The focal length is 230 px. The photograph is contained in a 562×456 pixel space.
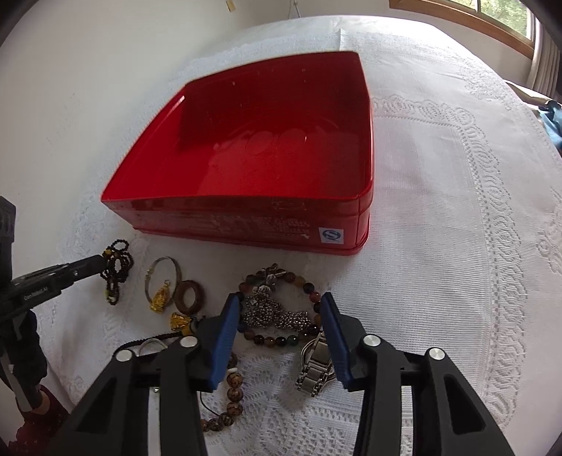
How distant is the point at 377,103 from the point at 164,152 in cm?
28.4

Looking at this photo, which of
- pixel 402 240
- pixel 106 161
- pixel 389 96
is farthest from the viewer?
pixel 106 161

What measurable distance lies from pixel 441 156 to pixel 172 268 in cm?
28.7

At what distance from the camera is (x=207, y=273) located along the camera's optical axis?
0.18m

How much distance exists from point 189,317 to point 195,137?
0.25m

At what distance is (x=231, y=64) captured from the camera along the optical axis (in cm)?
45.3

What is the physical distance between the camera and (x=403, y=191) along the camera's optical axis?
0.561ft

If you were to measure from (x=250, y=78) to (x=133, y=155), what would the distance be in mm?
184

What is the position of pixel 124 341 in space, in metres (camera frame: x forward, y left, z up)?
(0.169, 0.161, -0.114)

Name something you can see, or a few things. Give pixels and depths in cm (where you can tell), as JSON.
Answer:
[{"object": "dark beaded necklace", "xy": [116, 266]}, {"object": "silver bangle", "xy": [163, 274]}, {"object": "brown bead bracelet", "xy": [231, 394]}, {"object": "multicoloured bead bracelet", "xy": [279, 338]}, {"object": "open red tin box", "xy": [264, 155], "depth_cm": 23.5}, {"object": "metal watch band", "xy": [316, 364]}]

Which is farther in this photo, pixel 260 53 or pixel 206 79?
pixel 260 53

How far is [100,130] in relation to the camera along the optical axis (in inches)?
17.25

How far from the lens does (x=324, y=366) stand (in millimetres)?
116

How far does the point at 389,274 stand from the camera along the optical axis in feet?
0.47

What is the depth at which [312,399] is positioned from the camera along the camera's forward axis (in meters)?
0.12

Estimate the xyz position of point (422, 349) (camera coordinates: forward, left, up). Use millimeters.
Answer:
(111, -94, -78)

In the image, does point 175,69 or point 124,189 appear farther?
point 175,69

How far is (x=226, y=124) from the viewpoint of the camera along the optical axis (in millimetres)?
291
